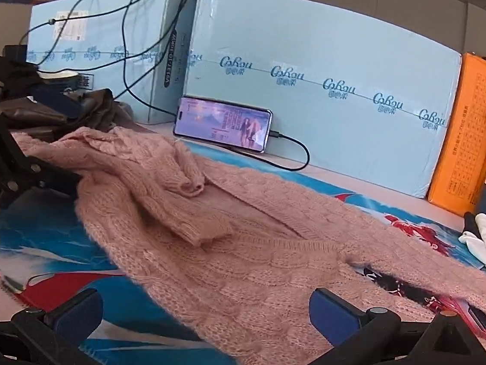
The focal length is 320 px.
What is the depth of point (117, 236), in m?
0.178
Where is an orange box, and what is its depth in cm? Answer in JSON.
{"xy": [464, 167], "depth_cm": 41.5}
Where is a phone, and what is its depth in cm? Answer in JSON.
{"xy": [220, 122], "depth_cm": 51.9}
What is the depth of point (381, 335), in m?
0.072
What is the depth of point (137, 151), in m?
0.356
